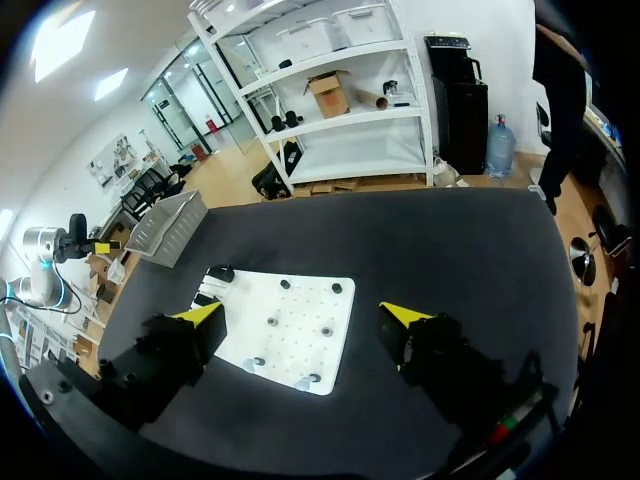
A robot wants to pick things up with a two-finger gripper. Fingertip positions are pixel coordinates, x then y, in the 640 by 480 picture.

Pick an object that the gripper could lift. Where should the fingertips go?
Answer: [[219, 286], [230, 263]]

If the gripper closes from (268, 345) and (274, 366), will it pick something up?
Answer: No

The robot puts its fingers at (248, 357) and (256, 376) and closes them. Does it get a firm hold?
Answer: No

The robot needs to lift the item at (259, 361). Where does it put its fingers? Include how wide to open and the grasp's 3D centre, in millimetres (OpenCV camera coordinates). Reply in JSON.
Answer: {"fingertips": [[251, 345], [269, 376]], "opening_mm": 57, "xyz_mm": [-65, 173, 245]}

